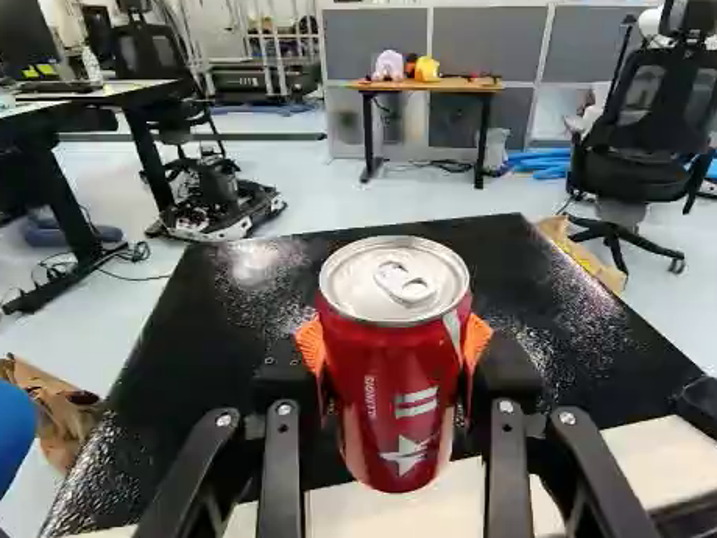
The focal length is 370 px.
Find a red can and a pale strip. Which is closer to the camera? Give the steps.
Red can: at (396, 404), depth ≈ 13.7 cm
Pale strip: at (656, 463), depth ≈ 23.7 cm
Comparison: 13.7 < 23.7
Answer: red can
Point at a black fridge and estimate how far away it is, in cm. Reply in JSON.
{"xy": [245, 312], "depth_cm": 35.9}
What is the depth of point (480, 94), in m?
2.611
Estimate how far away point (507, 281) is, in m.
0.413
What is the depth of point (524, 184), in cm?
287.5
